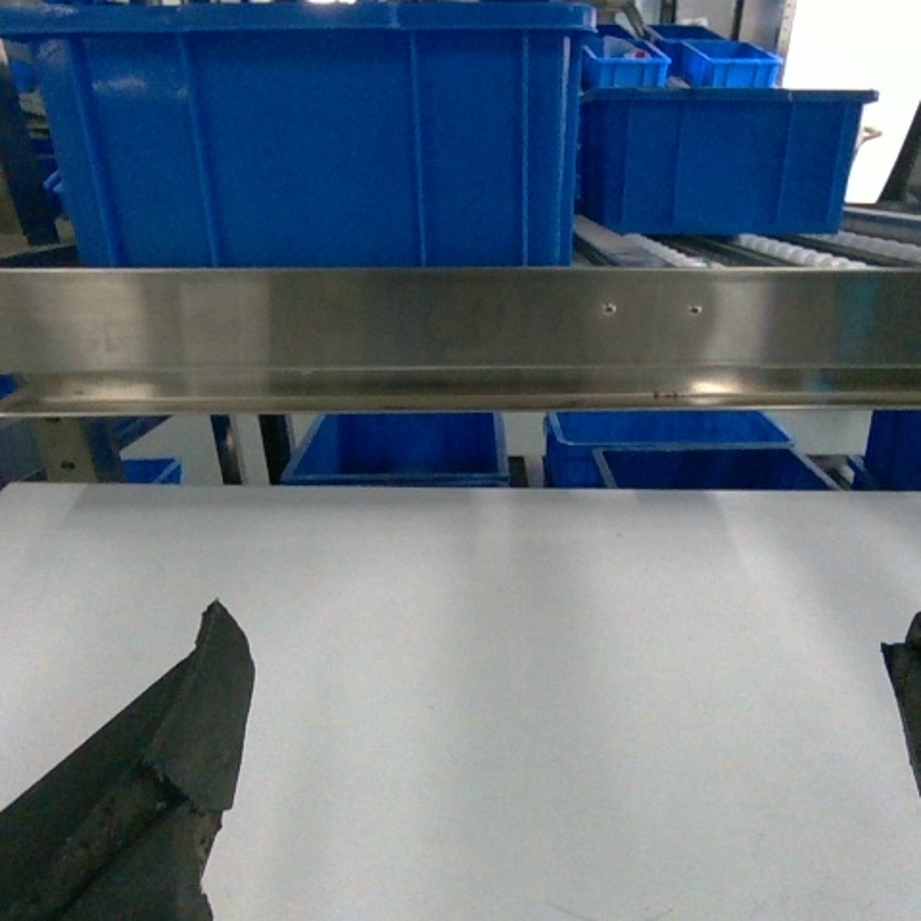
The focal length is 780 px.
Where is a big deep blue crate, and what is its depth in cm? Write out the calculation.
Location: (229, 133)
Endpoints: (52, 134), (574, 134)
Apparent size = 574 - 52 = 522 px
Real size ~ 32.8 cm
Distance from the camera = focal length * real size / apparent size = 780 * 32.8 / 522 = 49.0 cm
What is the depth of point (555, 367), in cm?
54.0
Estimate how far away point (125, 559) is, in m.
0.54
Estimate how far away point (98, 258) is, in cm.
51.2
